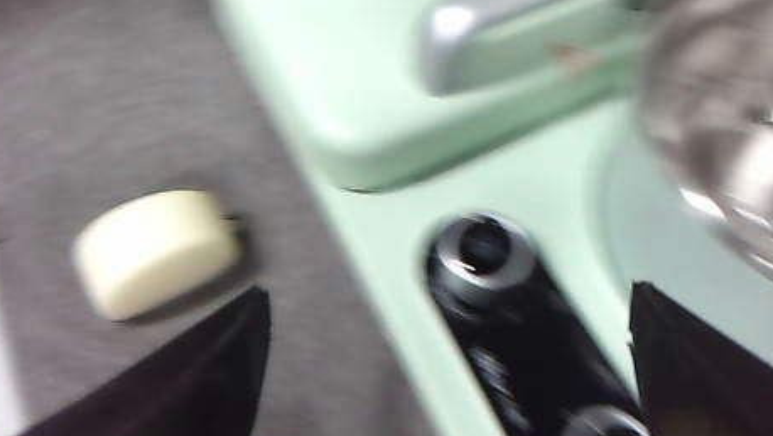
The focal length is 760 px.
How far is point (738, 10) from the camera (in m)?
0.307
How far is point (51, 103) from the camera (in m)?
0.412
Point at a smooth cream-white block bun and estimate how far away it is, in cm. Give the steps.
Position in the image: (159, 244)
Edge pixels: (132, 202), (177, 297)
Apparent size = sqrt((177 - 132)^2 + (297 - 202)^2) = 105 px
Physical size: about 4.8 cm
Distance = focal length * physical size / apparent size = 760 * 4.8 / 105 = 34.7 cm
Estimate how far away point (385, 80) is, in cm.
32.2
